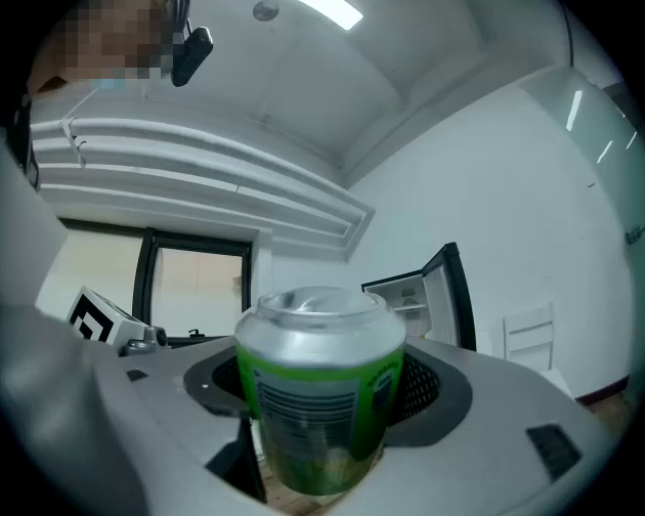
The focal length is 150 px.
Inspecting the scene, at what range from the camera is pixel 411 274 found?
715mm

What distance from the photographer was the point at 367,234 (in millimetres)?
1591

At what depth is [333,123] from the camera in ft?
5.433

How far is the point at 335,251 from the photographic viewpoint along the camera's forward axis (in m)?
1.757

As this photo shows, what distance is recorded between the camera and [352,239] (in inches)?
69.16

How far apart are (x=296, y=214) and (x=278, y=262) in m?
0.521

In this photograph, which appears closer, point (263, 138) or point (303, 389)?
point (303, 389)

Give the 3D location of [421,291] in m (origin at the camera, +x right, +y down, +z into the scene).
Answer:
(0.601, 0.203, 0.838)

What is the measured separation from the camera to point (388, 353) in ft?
0.221

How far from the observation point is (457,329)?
271 mm

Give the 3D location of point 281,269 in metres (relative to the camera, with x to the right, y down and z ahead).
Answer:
(-0.356, 0.101, 1.300)

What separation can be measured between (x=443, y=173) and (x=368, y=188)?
81.2 centimetres

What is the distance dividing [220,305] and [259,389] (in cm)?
136.4

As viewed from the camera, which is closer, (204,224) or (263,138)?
(204,224)

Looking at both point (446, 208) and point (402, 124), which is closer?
point (446, 208)

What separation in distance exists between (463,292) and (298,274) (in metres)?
1.234

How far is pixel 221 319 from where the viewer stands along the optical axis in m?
1.084
